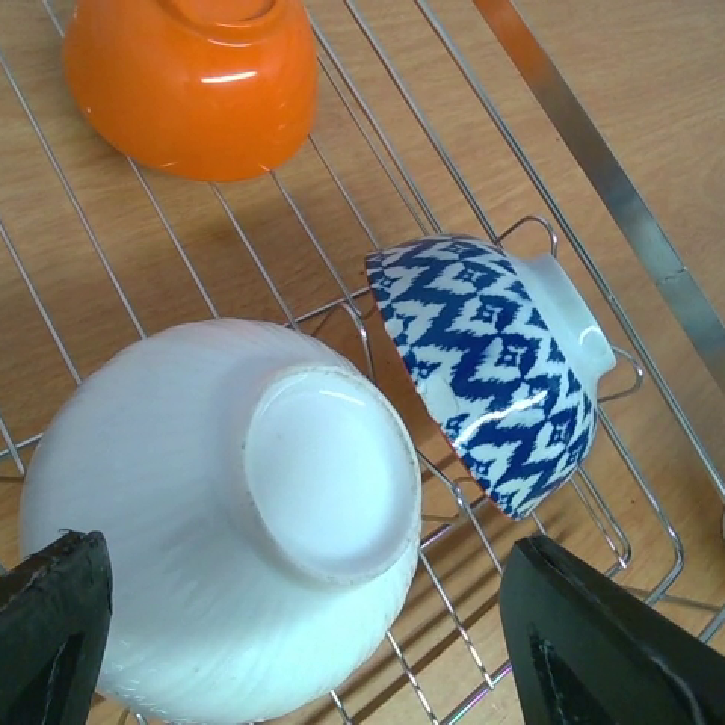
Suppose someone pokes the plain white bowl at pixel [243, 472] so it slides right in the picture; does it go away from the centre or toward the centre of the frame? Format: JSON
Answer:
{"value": "toward the centre"}
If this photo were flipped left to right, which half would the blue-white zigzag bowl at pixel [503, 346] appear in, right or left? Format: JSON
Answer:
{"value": "left"}
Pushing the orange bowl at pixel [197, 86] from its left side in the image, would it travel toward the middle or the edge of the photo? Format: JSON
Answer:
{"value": "the middle"}
